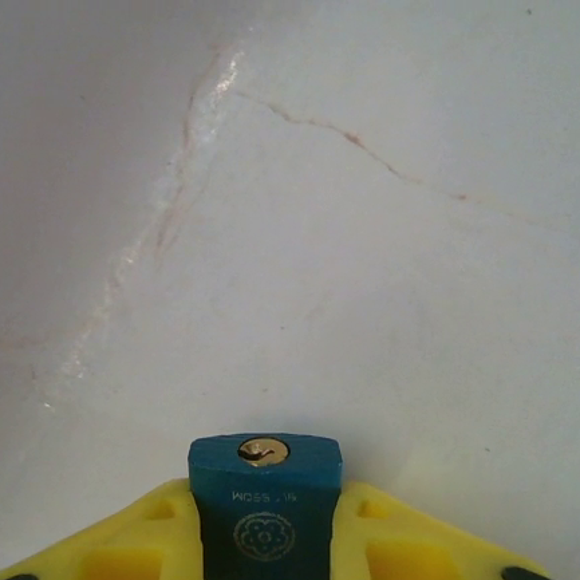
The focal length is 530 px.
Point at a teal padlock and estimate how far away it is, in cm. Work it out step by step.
Pixel: (264, 516)
Opposite edges: (198, 512), (334, 512)
Apparent span = 334 - 198 = 136 px
Physical span ≈ 2.2 cm
Depth = focal length · physical span / apparent span = 530 · 2.2 / 136 = 8.6 cm
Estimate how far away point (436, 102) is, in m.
0.10
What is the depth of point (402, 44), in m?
0.10
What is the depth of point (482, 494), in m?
0.09
